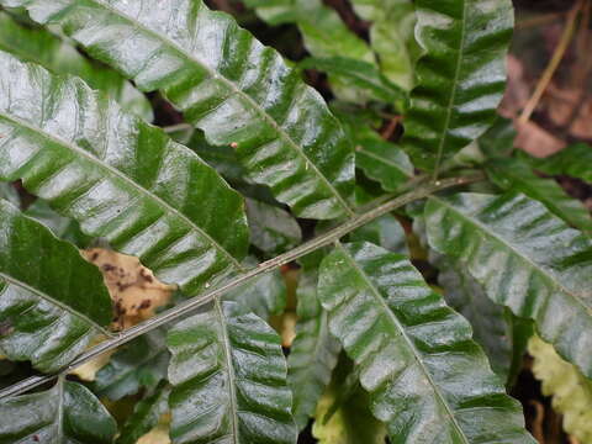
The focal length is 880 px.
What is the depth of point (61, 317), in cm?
31.9
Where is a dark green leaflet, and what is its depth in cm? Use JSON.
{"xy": [310, 350], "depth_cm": 36.1}
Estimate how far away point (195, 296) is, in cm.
33.7
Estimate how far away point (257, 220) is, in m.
0.376
